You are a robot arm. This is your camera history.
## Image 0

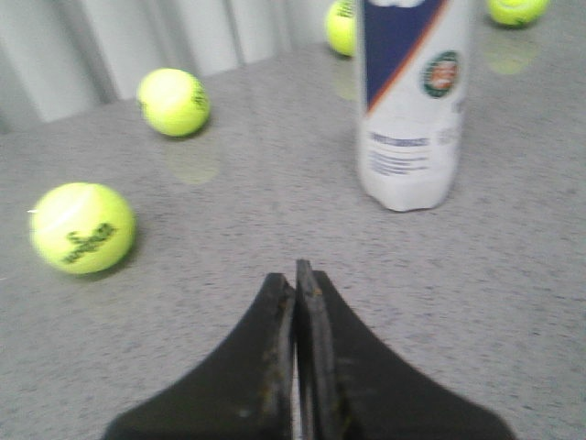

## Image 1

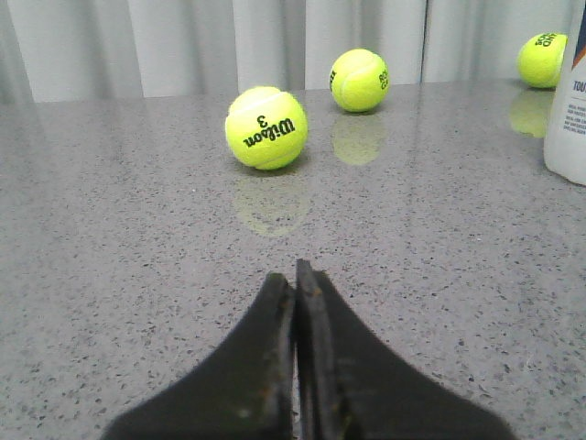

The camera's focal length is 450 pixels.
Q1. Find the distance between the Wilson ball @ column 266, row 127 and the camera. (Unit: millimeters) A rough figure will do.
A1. 339 millimeters

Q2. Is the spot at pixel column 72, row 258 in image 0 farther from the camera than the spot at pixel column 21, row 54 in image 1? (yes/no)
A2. no

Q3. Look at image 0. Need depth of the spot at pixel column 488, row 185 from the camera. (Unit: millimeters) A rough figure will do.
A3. 355 millimeters

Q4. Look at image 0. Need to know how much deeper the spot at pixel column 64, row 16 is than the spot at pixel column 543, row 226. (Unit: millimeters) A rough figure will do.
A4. 188 millimeters

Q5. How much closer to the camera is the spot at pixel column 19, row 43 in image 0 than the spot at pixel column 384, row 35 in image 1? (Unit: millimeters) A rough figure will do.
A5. 120 millimeters

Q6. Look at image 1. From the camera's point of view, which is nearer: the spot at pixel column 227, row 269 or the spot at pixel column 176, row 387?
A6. the spot at pixel column 176, row 387

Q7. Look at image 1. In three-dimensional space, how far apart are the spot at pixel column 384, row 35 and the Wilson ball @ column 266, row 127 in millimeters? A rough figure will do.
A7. 348 millimeters

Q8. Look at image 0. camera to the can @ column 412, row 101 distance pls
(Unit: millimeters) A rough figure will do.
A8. 277 millimeters

